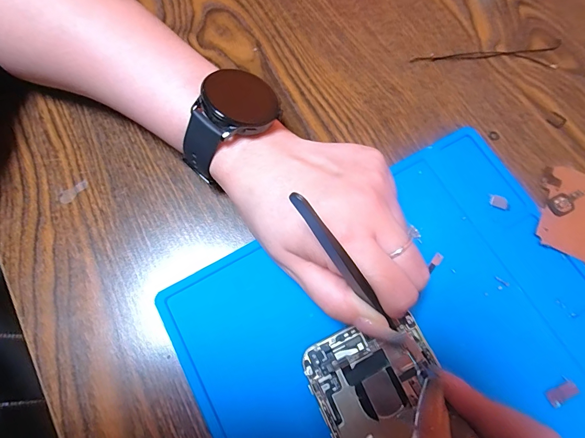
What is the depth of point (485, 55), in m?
0.251
